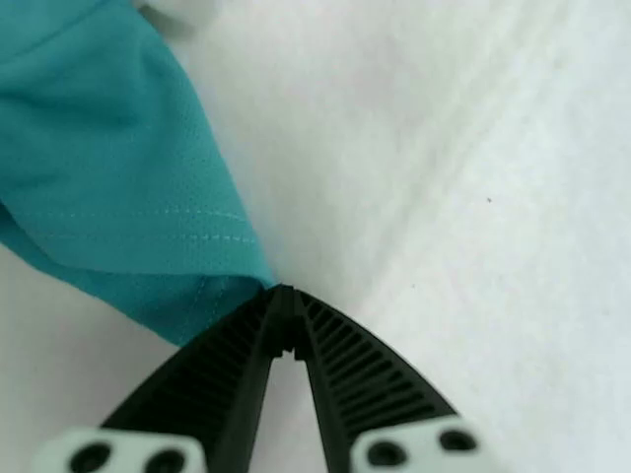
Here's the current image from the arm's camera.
Operator: I want to know how far the surface at column 394, row 288 is from the surface at column 390, row 336. Answer in centimeters.
Robot: 1.5 centimetres
Operator: Find the distance between the surface at column 394, row 288 and the camera.
(A) 6.3 centimetres
(B) 12.8 centimetres
Robot: B
Operator: The surface at column 496, row 99 is how far from the surface at column 309, row 92?
(A) 5.0 centimetres
(B) 8.4 centimetres
(C) 2.9 centimetres
Robot: A
Operator: The surface at column 390, row 336 is how far from the camera?
(A) 24.0 centimetres
(B) 13.0 centimetres
(C) 7.1 centimetres
(D) 3.9 centimetres
Robot: B
Operator: What distance separates the surface at column 456, row 365 from the camera?
(A) 44.9 centimetres
(B) 24.1 centimetres
(C) 13.0 centimetres
Robot: C
Operator: depth of the surface at column 309, row 92
(A) 18.3 centimetres
(B) 12.2 centimetres
Robot: B
Operator: How far does the surface at column 517, row 122 lie from the point of view of this shot?
(A) 24.1 centimetres
(B) 101.0 centimetres
(C) 11.8 centimetres
(D) 49.4 centimetres
Robot: C
